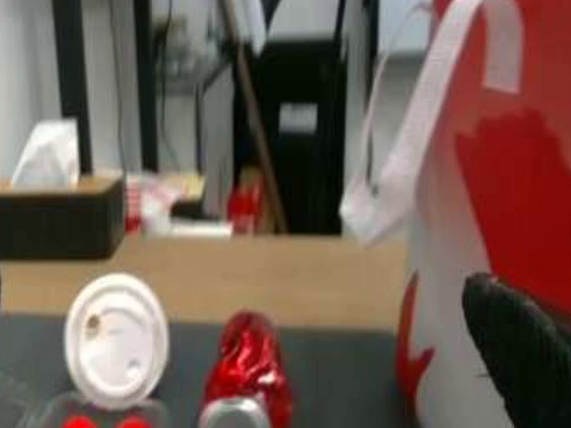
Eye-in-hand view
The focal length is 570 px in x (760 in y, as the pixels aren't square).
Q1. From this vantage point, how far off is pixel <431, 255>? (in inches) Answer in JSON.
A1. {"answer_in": 16.5}

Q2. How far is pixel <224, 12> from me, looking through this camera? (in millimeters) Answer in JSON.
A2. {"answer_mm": 2679}

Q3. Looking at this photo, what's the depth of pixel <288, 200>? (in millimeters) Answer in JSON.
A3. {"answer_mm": 2911}

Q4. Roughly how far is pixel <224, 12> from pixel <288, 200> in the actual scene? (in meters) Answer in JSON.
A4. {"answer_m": 0.760}

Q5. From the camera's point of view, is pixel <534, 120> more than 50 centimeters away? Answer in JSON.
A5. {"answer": false}

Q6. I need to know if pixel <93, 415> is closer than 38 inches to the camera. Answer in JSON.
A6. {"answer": true}

